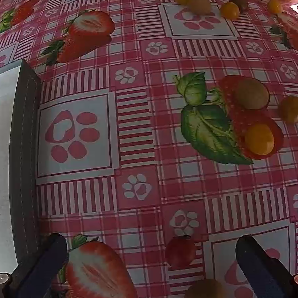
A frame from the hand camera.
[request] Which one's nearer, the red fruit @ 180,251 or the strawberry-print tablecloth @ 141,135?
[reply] the red fruit
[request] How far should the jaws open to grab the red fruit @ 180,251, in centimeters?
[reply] 2.1 centimeters
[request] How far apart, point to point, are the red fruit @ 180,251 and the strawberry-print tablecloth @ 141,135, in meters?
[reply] 0.084 meters
